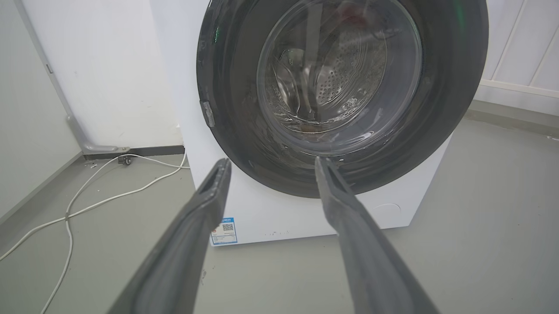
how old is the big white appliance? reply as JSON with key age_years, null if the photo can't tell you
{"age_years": null}
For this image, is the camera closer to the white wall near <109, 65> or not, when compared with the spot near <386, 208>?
no
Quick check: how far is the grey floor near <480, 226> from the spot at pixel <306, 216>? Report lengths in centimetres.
Taking depth into account, the grey floor near <480, 226> and the spot at pixel <306, 216> are 62.5 centimeters apart.
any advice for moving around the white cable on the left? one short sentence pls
Keep clear of the loose cable so it doesn't snag or get pulled.
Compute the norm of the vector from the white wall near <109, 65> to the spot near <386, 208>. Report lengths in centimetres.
The segment joining the white wall near <109, 65> and the spot near <386, 208> has a length of 121.4 centimeters.
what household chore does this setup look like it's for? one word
Laundry
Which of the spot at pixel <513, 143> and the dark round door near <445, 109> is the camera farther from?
Of the spot at pixel <513, 143> and the dark round door near <445, 109>, the one farther from the camera is the spot at pixel <513, 143>.
